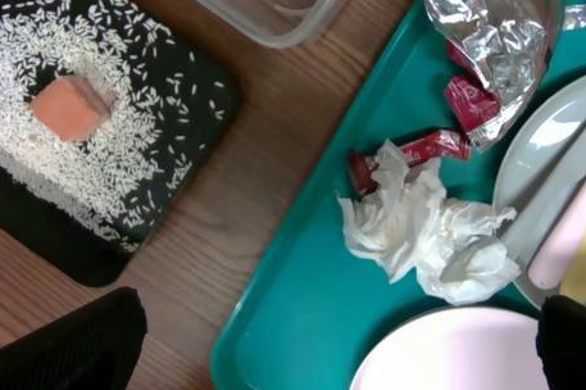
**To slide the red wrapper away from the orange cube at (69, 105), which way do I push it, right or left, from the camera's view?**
Right.

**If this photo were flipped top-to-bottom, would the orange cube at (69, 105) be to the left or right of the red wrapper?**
Left.

